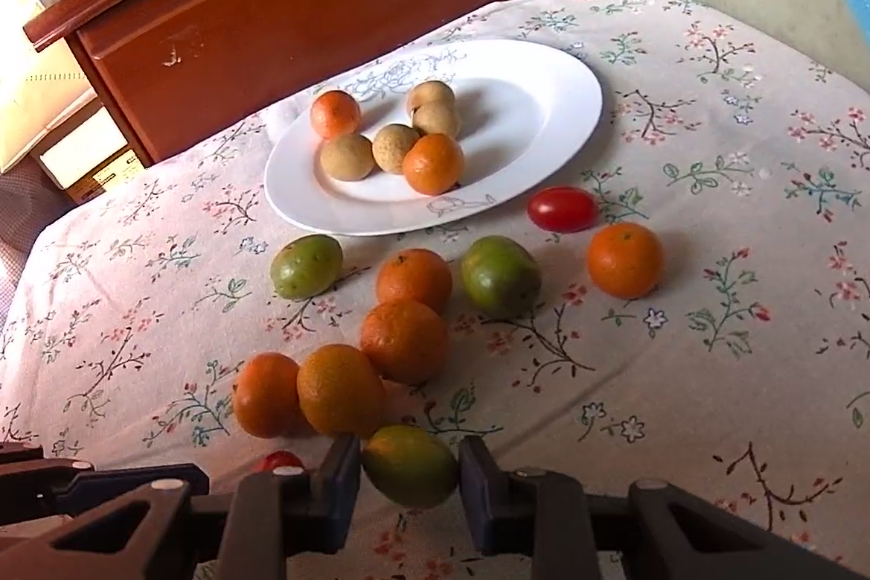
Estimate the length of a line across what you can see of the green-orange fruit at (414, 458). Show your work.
Physical size ≈ 2.0 cm
Edge pixels: (388, 498), (431, 434)
Size in the image = √((431 - 388)² + (498 - 434)²) = 77 px
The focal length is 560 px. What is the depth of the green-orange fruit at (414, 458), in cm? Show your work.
Depth = focal length · physical size / size in the image = 560 · 2.0 / 77 = 14.5 cm
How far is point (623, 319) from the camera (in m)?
0.199
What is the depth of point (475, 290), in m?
0.211
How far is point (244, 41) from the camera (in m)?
0.394
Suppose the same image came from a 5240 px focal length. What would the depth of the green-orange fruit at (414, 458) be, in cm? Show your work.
Depth = focal length · physical size / size in the image = 5240 · 2.0 / 77 = 136.1 cm
